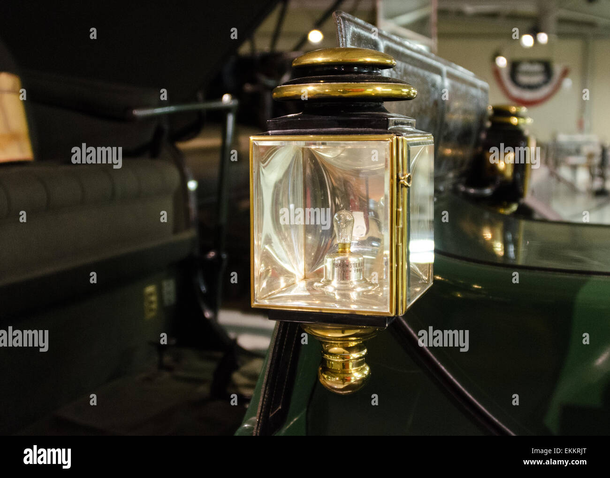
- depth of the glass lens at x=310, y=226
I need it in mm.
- It's roughly 960mm from the lens.
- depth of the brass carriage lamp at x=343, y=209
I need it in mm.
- It's roughly 937mm from the lens.
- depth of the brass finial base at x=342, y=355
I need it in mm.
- It's roughly 870mm from the lens.
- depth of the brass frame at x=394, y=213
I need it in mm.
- It's roughly 801mm from the lens.
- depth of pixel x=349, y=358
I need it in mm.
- It's roughly 871mm from the lens.
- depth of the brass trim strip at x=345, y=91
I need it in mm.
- It's roughly 808mm from the lens.
